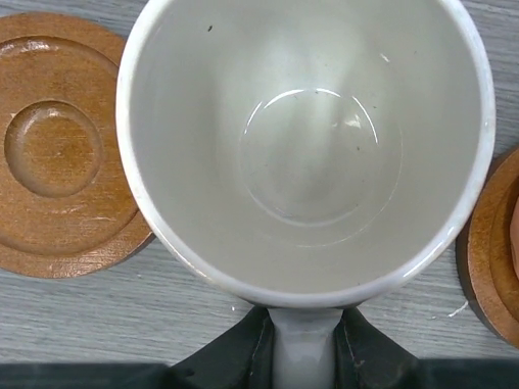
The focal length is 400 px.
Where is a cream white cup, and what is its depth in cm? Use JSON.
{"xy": [307, 140], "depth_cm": 15.4}
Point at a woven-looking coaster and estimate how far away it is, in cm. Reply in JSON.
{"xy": [497, 296], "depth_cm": 18.0}
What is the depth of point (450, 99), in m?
0.104
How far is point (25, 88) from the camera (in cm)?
16.6
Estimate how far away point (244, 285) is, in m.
0.091
